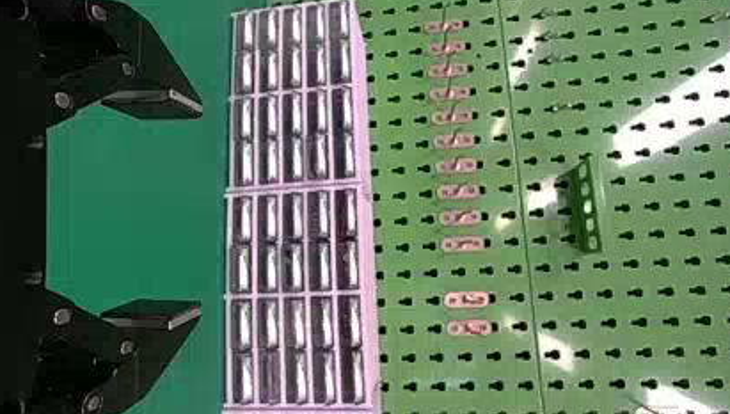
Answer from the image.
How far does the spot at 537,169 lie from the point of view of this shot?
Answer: 71 centimeters
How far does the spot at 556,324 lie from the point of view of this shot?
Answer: 66 centimeters
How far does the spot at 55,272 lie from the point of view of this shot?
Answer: 33 centimeters
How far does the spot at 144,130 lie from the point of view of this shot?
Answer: 45 centimeters
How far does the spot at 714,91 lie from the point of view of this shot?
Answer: 69 centimeters
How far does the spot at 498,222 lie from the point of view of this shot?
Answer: 70 centimeters
